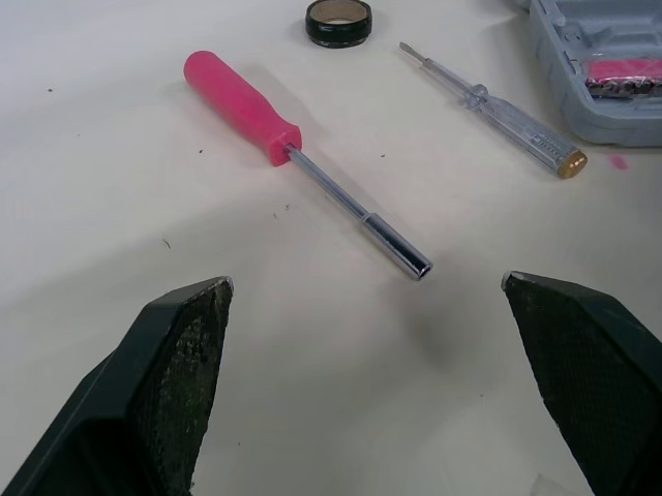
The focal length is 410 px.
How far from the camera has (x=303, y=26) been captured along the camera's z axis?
0.24m

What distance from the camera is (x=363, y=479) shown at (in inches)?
4.06

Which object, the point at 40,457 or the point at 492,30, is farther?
the point at 492,30

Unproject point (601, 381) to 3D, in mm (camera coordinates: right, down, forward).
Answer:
(45, 22, 67)

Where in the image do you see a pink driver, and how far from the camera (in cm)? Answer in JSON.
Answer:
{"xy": [249, 106], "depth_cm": 17.4}

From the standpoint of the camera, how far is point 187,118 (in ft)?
0.62

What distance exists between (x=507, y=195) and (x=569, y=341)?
0.10 metres

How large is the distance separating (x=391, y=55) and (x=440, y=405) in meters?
0.18

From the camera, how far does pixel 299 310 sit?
0.13 meters

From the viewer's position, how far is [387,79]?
20.3 cm

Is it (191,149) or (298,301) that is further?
(191,149)

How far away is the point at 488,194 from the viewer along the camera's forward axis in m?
0.16

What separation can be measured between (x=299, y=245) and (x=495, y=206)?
7.7cm

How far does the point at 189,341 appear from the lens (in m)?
0.07

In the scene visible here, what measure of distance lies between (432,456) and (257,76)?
0.19m

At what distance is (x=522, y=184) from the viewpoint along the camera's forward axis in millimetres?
164

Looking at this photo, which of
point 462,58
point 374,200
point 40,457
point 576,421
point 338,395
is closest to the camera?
point 40,457

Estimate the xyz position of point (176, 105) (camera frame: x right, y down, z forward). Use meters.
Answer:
(-0.075, -0.069, 0.196)
